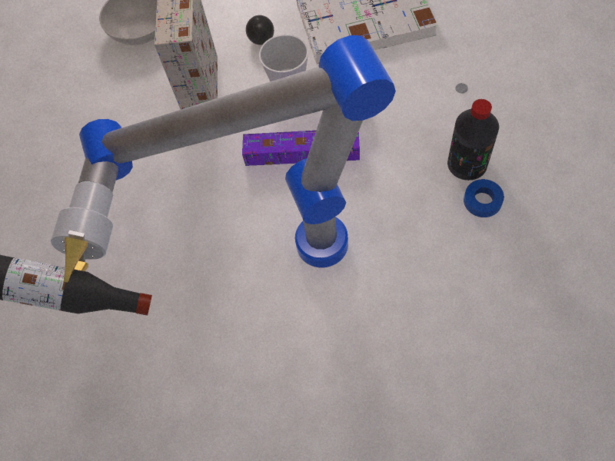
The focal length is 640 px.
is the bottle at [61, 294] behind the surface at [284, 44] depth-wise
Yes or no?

no

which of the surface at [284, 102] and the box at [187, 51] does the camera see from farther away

I think the box at [187, 51].

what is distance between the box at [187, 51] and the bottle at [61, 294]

Close to 0.447 m.

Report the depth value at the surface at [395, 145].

1.163 m from the camera.

